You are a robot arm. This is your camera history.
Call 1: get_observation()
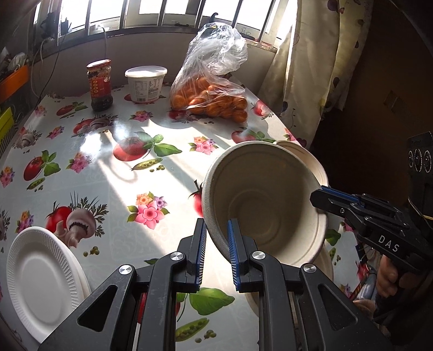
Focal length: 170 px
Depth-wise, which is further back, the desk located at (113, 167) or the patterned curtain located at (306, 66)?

the patterned curtain

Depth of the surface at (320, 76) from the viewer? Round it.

41 cm

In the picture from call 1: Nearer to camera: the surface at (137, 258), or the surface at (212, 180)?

the surface at (212, 180)

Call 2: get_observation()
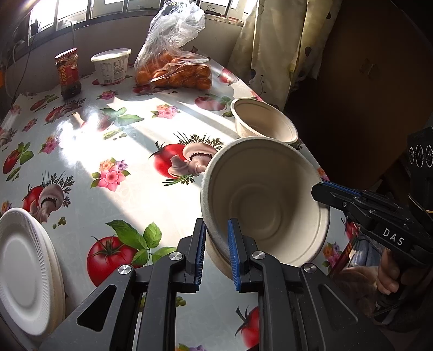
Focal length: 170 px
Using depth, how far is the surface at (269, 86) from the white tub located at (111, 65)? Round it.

50 cm

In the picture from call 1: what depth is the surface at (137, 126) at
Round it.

33 cm

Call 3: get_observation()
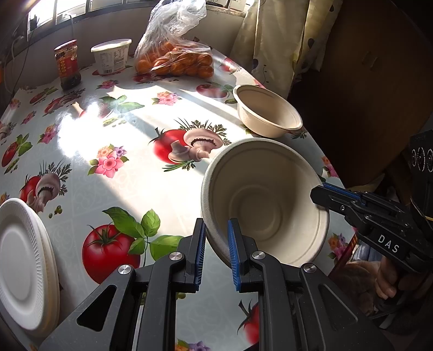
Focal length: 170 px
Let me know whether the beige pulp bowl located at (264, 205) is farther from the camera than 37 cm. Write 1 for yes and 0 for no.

0

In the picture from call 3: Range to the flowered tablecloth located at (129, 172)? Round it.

19 cm

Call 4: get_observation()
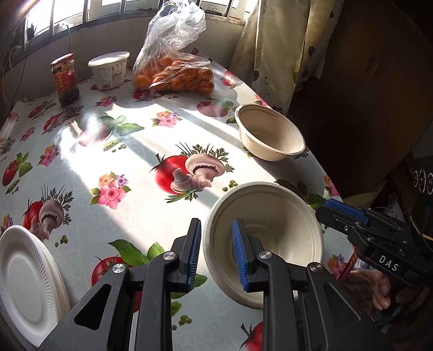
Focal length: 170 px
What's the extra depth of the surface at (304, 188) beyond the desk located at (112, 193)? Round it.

8 cm

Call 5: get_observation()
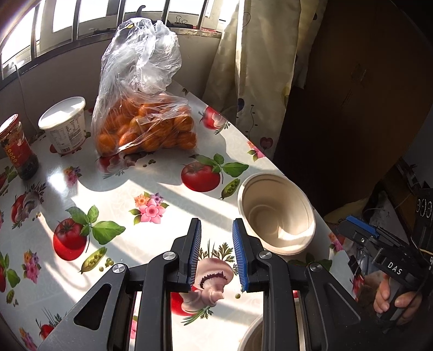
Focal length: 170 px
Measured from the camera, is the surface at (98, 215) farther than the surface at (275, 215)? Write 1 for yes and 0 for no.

0

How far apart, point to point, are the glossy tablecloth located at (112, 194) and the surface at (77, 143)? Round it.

17 cm

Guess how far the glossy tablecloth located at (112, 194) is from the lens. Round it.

23 cm

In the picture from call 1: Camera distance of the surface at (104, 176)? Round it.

23 cm

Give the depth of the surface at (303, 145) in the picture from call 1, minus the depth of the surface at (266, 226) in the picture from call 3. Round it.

38 cm

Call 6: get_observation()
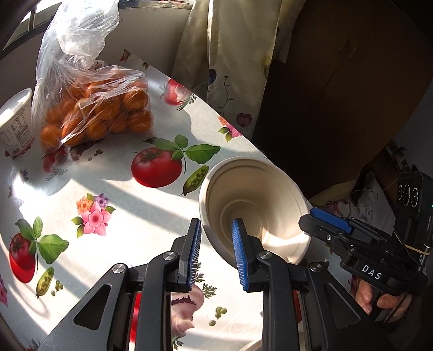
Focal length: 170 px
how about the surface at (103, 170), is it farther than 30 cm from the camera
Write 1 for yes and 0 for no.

0

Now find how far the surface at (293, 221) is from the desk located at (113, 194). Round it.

22 cm

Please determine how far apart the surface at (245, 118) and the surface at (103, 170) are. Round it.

37 cm

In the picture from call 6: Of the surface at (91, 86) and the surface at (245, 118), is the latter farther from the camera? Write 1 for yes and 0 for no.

1

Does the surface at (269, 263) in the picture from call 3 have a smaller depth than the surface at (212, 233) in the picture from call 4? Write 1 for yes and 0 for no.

1

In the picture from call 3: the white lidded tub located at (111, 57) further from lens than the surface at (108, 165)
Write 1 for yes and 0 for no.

1

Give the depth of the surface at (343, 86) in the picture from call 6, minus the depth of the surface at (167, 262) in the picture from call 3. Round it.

43 cm

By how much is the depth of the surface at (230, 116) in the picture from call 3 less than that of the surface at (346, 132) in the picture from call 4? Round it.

37 cm

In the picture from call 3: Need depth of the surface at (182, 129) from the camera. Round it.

25 cm

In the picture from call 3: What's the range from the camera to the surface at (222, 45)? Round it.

59 cm

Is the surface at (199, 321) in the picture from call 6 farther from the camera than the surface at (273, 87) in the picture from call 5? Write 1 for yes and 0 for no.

0

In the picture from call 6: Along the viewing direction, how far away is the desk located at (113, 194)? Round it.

17 cm

